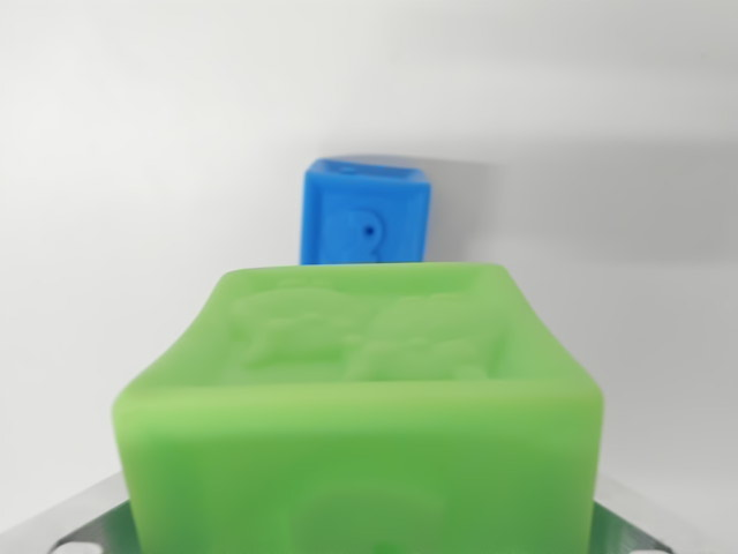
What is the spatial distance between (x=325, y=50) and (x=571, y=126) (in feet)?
0.413

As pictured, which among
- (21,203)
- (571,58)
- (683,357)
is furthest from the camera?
(683,357)

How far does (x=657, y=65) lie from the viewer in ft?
0.926

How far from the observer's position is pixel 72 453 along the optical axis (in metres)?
0.344

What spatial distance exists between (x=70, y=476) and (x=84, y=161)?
0.186 m

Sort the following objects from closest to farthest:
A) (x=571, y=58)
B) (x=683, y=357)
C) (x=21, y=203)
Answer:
1. (x=571, y=58)
2. (x=21, y=203)
3. (x=683, y=357)

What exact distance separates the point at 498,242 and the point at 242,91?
15.0cm

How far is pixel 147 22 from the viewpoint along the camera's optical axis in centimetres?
27.9

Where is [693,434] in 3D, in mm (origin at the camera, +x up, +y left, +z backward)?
(-89, -181, -337)

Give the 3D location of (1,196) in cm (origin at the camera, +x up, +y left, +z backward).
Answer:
(4.2, 19.3, -30.2)

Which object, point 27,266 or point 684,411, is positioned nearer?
point 27,266

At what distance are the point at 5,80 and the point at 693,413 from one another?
0.403 meters

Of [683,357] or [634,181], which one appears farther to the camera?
[683,357]

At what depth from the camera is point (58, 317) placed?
320 mm

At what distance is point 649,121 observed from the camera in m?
0.289

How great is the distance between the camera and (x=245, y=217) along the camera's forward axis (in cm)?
30.4

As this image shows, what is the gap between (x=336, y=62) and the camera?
0.283 m

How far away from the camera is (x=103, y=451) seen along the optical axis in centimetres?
34.4

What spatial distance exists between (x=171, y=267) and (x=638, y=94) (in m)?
0.252

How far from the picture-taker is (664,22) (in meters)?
0.277

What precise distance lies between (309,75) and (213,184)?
0.239 ft

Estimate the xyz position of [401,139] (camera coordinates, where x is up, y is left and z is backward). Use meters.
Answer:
(0.070, -0.012, -0.293)
